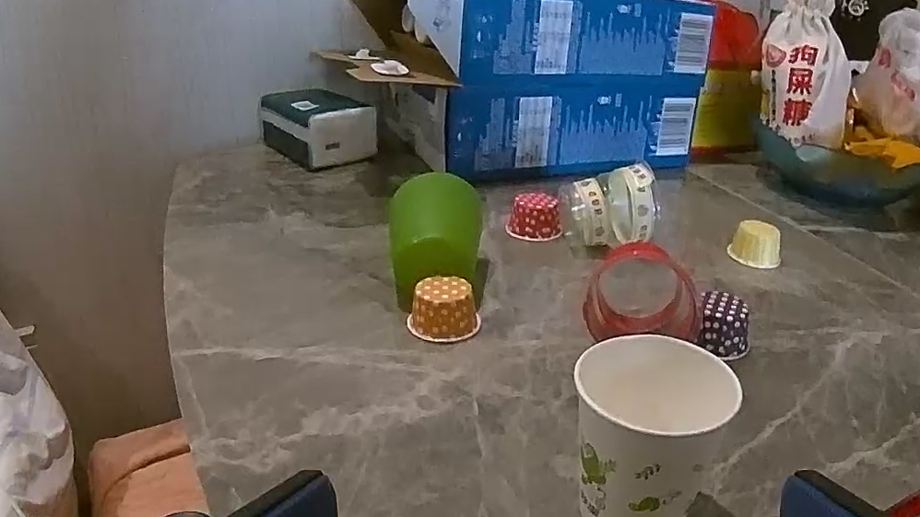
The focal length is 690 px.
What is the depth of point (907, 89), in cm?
67.7
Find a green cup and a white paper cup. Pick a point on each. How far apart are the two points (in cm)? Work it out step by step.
Green cup: pixel (436, 212), depth ≈ 47.3 cm
White paper cup: pixel (656, 399), depth ≈ 31.2 cm
Difference across the image ≈ 17.0 cm
Depth difference = 47.3 - 31.2 = 16.1 cm
Total distance = √(difference across the image² + depth difference²) = √(17.0² + 16.1²) = 23.4 cm
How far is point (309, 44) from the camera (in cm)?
77.5
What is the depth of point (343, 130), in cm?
70.8
